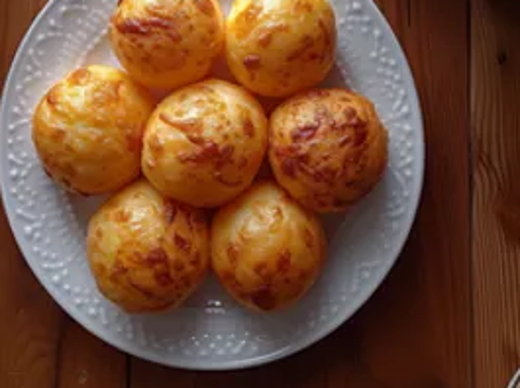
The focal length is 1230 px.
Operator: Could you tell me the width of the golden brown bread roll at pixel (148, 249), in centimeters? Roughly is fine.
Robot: ~7 cm.
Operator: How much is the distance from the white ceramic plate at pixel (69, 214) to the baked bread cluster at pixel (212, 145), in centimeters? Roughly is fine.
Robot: ~11 cm.
